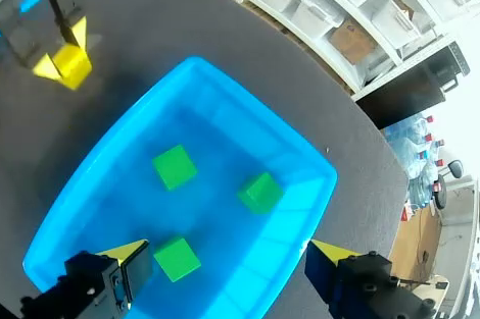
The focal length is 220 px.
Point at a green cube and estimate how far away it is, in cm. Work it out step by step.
Position in the image: (174, 165)
Opposite edges: (166, 152), (183, 182)
Size in the image = sqrt((183 - 166)**2 + (182 - 152)**2) = 34 px
True size ~ 2.9 cm
Distance from the camera = focal length * true size / size in the image = 220 * 2.9 / 34 = 18.8 cm
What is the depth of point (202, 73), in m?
0.164
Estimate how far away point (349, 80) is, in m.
1.236
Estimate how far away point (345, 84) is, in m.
1.404
